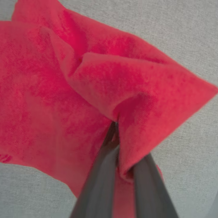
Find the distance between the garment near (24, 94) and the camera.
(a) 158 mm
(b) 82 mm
(a)
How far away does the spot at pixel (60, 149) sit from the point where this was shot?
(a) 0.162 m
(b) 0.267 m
(a)
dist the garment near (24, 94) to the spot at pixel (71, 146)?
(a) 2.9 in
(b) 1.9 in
(a)
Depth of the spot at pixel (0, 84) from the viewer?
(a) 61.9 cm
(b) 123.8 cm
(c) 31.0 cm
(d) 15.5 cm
(d)
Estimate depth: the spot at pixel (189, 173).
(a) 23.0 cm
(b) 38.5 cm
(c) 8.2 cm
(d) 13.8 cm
(a)
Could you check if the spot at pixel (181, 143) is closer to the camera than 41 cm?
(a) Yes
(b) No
(a)
